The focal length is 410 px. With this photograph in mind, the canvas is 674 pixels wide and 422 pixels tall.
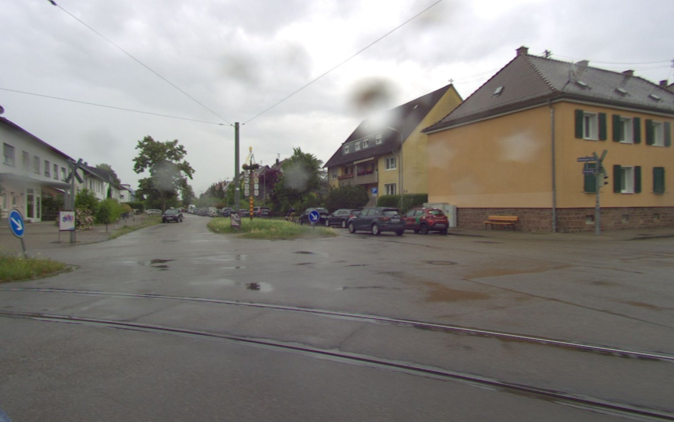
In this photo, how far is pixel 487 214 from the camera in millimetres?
25731

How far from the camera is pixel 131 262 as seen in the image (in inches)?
438

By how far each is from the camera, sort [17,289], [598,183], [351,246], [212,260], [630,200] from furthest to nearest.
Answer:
[630,200] → [598,183] → [351,246] → [212,260] → [17,289]

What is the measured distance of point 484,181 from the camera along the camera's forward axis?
84.3ft

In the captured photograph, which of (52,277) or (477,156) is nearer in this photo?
(52,277)

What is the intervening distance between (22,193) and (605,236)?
38.2 meters

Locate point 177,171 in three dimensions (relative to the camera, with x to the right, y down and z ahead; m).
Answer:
(-24.15, -5.71, 60.83)

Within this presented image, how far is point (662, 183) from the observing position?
24.8 metres

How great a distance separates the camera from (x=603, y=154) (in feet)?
74.8

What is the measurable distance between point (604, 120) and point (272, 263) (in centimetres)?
2075

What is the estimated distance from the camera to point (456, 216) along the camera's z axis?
2776 centimetres

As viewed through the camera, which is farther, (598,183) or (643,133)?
(643,133)

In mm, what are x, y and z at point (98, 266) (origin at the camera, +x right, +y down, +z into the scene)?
(-6148, 1387, 10339)

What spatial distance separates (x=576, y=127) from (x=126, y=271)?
21.7m

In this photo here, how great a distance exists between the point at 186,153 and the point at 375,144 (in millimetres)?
33502

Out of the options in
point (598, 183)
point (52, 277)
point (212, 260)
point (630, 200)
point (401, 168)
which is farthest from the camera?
point (401, 168)

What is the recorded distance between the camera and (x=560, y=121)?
841 inches

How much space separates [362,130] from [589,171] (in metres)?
39.1

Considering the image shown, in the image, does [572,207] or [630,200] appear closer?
[572,207]

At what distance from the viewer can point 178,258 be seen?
1194cm

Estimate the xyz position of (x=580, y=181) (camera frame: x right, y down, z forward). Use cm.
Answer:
(1244, -148, 2192)

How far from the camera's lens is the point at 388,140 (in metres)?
44.0

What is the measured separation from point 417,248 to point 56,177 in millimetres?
41587
